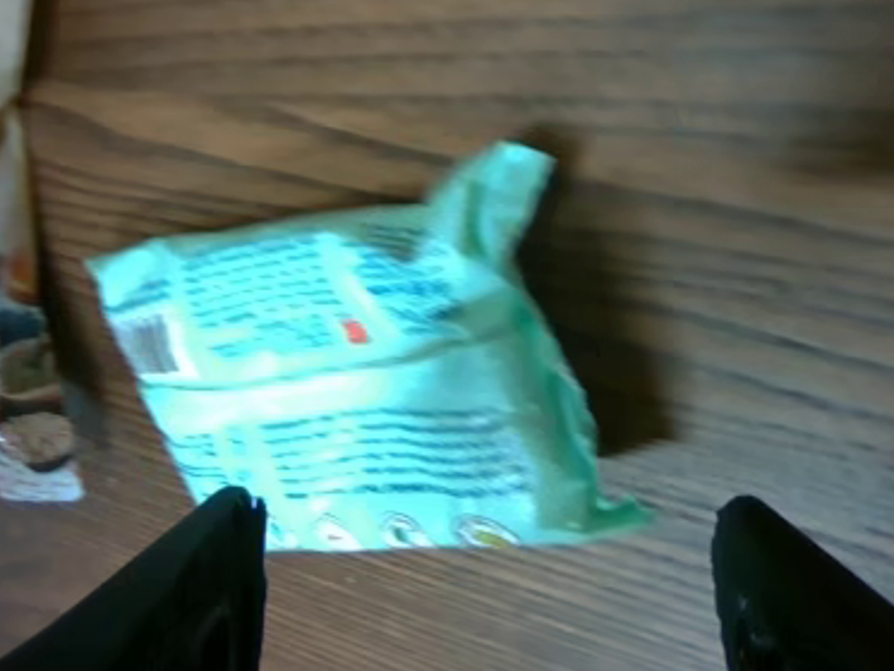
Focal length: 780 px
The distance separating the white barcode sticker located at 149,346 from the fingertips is 11.0 centimetres.
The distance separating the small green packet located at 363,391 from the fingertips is 6.0 centimetres.
